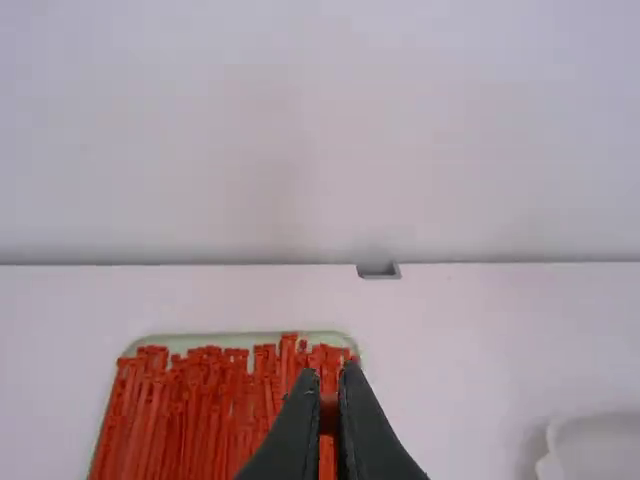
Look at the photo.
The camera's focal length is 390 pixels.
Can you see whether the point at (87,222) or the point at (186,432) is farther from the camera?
the point at (87,222)
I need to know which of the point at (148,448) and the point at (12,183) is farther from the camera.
the point at (12,183)
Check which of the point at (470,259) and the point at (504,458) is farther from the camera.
the point at (470,259)
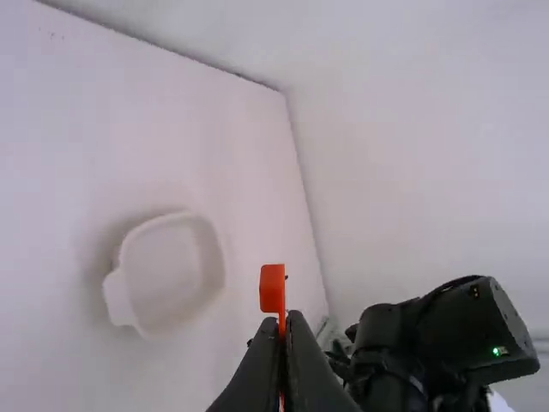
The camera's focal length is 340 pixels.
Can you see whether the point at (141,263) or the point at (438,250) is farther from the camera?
the point at (438,250)
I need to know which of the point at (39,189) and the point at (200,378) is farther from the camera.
the point at (200,378)
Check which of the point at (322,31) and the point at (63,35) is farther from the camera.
the point at (322,31)
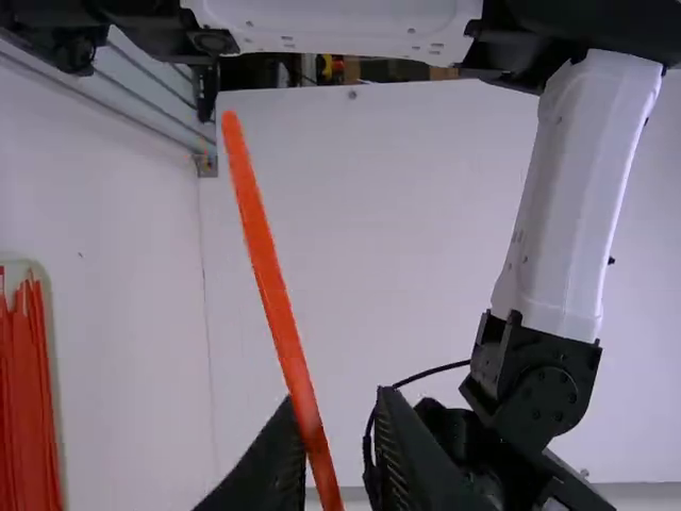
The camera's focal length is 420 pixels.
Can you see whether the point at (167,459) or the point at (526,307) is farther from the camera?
the point at (167,459)
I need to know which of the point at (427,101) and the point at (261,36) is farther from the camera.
the point at (427,101)
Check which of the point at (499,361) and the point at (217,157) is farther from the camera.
the point at (217,157)
